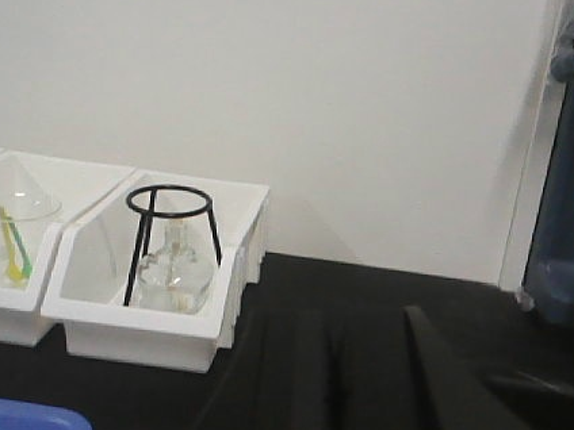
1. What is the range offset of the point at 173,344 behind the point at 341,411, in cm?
Around 51.4 centimeters
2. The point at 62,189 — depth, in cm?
Around 79.9 centimeters
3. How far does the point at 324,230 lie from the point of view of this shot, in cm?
Around 84.0 centimeters
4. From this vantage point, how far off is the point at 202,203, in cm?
Around 68.0 centimeters
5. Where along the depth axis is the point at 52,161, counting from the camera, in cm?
Around 79.5 centimeters
